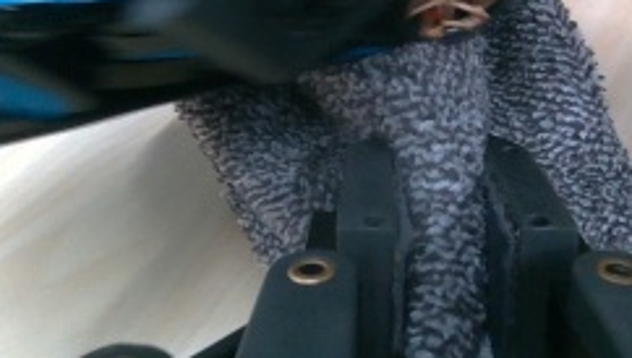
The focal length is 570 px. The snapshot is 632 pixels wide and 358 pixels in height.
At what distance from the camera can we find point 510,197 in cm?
7.9

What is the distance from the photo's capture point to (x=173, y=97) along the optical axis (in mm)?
93

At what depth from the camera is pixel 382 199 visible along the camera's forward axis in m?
0.080

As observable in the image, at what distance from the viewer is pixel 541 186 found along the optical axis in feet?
0.264

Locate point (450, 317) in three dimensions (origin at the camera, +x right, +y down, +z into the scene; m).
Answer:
(0.019, 0.020, 0.080)

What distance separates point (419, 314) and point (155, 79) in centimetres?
5.3

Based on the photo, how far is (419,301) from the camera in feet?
0.267

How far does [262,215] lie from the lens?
0.106 meters

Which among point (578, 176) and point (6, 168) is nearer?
point (578, 176)

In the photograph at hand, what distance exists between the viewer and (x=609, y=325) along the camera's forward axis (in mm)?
59

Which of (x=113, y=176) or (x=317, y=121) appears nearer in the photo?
(x=317, y=121)

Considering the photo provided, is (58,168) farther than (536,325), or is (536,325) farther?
(58,168)

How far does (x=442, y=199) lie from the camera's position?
0.281 feet

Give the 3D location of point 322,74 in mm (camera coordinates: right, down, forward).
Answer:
(1, -18, 98)

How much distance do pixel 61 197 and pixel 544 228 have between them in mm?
144

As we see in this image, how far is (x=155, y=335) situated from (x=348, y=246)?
0.096 meters

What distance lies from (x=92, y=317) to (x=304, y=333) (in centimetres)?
11.1
